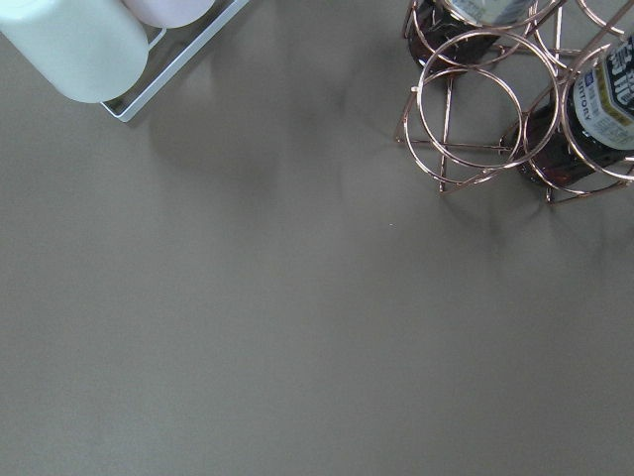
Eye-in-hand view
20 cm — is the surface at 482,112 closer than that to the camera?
no
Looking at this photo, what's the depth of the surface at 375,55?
39.4 cm
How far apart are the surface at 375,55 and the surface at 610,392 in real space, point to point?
33.9 cm
